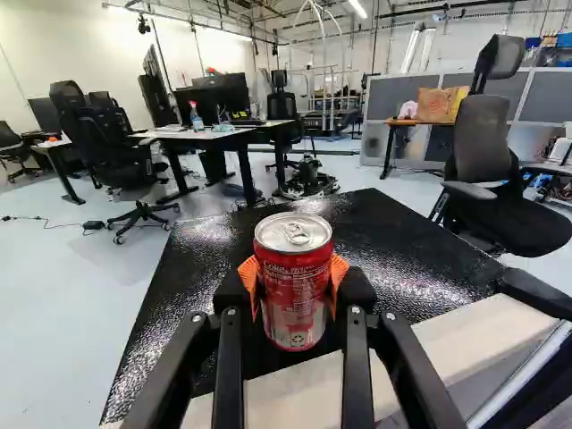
Q1. Camera-wise, the brown paper bag seen at column 435, row 105 or the red drink can seen at column 296, row 287, which is closer?
A1. red drink can

Q2. Please work out how wide the red drink can seen at column 296, row 287 is. Use meters. Number only.
A2. 0.05

Q3. The red drink can seen at column 296, row 287 is how far from the white tabletop seen at column 209, row 134 (meters)? Number only.
A3. 1.74

Q4. If you measured straight from the brown paper bag seen at column 435, row 105 to the black office chair seen at column 483, row 144 with a ruler, what would you get (meters)? Number only.
A4. 1.49

Q5. Say the depth of the black office chair seen at column 483, row 144. Use meters. Number only.
A5. 1.10

Q6. Camera-wise, the bottle seen at column 195, row 116 or the wooden tabletop seen at column 402, row 121, which is closer?
A6. bottle

